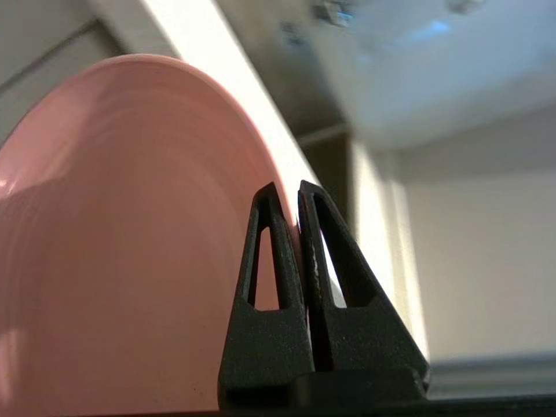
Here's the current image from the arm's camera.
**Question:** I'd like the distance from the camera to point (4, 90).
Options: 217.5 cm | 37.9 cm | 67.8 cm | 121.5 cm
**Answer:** 37.9 cm

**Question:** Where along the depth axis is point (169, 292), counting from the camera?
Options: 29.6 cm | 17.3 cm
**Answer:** 17.3 cm

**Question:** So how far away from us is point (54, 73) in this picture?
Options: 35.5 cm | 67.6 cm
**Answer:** 35.5 cm

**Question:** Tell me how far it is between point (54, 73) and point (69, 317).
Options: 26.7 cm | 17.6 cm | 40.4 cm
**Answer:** 26.7 cm

